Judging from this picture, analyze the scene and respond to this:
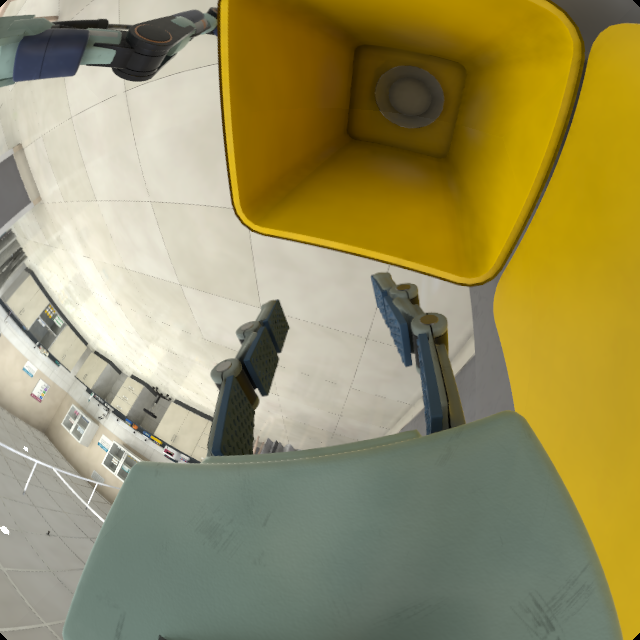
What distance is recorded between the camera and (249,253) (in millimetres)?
1185

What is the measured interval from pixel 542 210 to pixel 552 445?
0.195 metres

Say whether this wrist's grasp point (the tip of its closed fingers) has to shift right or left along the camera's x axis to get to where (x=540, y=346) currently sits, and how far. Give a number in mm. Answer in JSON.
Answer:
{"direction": "right", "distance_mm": 173}

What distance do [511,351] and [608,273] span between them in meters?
0.126

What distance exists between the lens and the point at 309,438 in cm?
326.8

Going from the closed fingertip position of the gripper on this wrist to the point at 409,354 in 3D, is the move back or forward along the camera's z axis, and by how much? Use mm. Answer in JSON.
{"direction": "back", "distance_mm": 51}

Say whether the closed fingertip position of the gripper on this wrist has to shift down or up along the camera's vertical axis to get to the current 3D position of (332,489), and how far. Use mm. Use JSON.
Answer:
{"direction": "down", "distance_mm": 31}

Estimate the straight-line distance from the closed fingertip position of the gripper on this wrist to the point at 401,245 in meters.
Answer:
0.179

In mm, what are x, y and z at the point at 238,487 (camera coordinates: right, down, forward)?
(-15, 31, 42)

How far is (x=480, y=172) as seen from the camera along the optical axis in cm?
31.8

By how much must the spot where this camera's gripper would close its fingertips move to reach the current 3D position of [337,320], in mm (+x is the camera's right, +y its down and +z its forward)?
(82, 6, 1173)

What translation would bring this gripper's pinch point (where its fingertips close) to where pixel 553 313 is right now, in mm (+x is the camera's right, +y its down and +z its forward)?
(177, -2, -15)

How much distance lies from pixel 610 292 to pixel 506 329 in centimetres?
13.0

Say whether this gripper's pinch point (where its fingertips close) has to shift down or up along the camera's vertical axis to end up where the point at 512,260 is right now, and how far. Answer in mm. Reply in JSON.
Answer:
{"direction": "up", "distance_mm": 58}

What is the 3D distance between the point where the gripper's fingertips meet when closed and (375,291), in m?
0.036

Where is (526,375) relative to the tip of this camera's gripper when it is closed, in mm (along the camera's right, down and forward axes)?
(170, 50, 9)

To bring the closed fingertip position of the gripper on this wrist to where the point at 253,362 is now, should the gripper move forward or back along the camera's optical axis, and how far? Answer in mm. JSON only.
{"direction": "back", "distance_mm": 45}

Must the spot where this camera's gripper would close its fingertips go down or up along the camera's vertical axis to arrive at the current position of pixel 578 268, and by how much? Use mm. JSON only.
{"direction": "up", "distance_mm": 34}

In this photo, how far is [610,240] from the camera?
0.094m

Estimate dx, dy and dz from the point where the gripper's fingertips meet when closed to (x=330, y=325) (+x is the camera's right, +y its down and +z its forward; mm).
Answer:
(49, 32, 1220)
